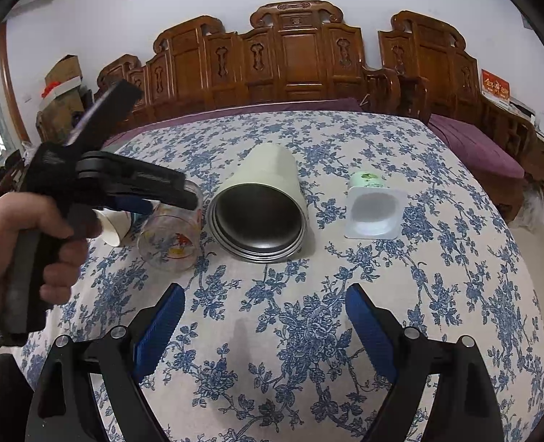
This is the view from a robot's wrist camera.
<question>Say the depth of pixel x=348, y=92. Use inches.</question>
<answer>The z-distance from the camera to pixel x=348, y=92 is 39.9 in.</answer>
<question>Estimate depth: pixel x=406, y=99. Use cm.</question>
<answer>The camera sees pixel x=406, y=99 at a depth of 61.4 cm.</answer>
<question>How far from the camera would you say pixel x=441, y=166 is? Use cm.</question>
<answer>The estimated depth of pixel x=441, y=166 from the camera is 32.3 cm.</answer>
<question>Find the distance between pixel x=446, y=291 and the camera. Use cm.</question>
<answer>Measured from the camera, pixel x=446, y=291 is 16.4 cm away.</answer>
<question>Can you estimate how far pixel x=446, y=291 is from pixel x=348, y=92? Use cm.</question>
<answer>The distance separating pixel x=348, y=92 and pixel x=446, y=291 is roughly 117.0 cm.</answer>
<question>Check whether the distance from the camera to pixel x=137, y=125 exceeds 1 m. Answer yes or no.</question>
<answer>Yes.</answer>
